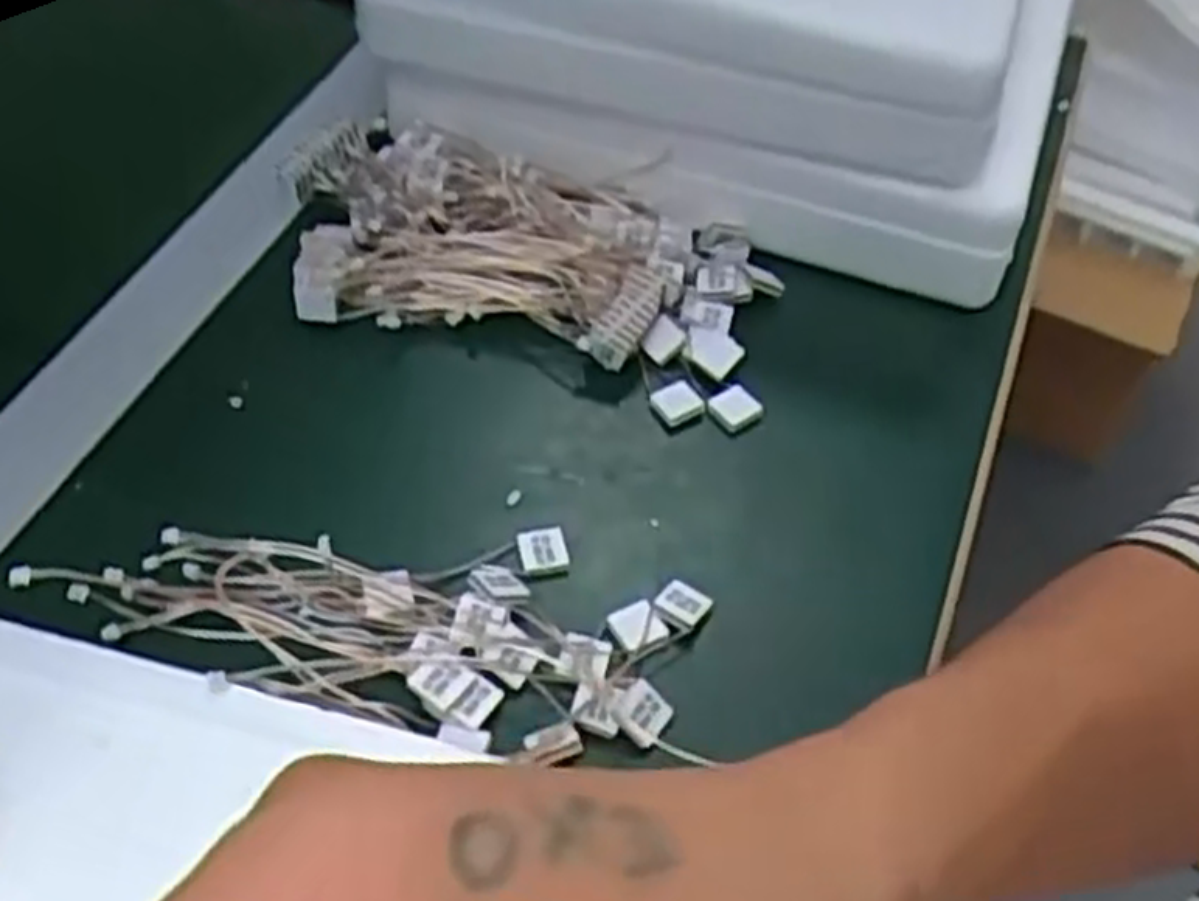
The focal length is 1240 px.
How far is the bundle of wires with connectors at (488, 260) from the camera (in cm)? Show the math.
Edges: (293, 153), (780, 296)
Actual size: about 20.1 cm
Size in pixels = sqrt((780 - 293)^2 + (296 - 153)^2) = 508 px
Depth = focal length * actual size / size in pixels = 1240 * 20.1 / 508 = 49.1 cm
